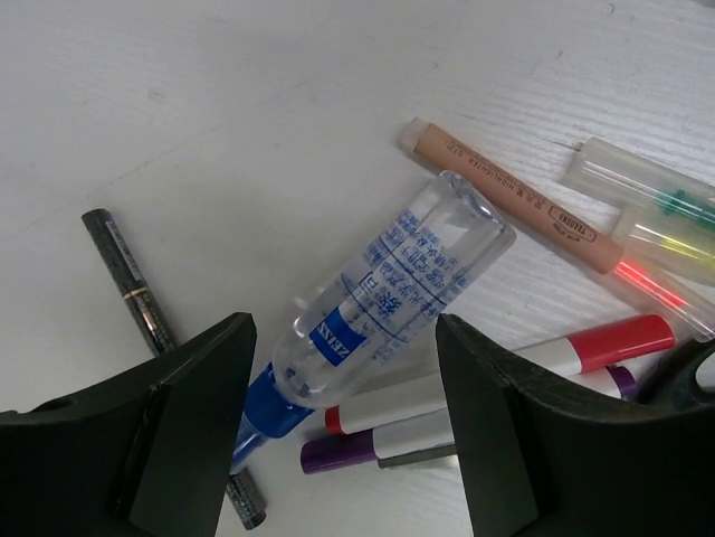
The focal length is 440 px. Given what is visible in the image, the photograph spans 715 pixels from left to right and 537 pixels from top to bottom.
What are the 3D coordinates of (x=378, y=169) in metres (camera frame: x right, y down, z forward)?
(0.006, -0.037, 0.156)

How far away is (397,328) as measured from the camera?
13.7 cm

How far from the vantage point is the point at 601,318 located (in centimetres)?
15.0

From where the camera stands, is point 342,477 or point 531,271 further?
point 342,477

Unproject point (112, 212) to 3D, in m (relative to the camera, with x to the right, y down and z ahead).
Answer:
(-0.100, -0.025, 0.174)

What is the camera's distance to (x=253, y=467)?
179 mm

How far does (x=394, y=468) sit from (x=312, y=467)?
3.2 cm

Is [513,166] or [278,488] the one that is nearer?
[513,166]

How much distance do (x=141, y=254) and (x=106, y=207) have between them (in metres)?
0.024

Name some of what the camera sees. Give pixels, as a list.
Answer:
- clear bottle [417,275]

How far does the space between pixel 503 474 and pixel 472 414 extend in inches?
0.88

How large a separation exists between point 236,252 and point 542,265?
0.112 meters

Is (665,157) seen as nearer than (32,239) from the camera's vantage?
Yes

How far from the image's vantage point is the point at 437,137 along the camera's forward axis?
147 millimetres

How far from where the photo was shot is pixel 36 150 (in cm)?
17.6

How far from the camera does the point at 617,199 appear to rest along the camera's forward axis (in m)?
0.143

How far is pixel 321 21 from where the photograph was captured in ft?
0.500

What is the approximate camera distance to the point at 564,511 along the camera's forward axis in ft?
0.207
